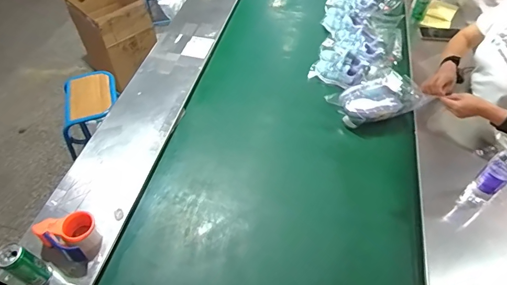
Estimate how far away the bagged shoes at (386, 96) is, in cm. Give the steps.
Edge pixels: (346, 126), (429, 95)
True size ≈ 31.1 cm
Apparent size = √((429 − 346)² + (126 − 95)²) = 89 px
Focal length ≈ 350 px
Distance = focal length × true size ÷ apparent size = 350 × 31.1 ÷ 89 = 122.3 cm
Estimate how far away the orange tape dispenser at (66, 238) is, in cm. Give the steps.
Edge pixels: (33, 234), (100, 234)
True size ≈ 17.0 cm
Apparent size = 100 − 33 = 67 px
Distance = focal length × true size ÷ apparent size = 350 × 17.0 ÷ 67 = 88.8 cm
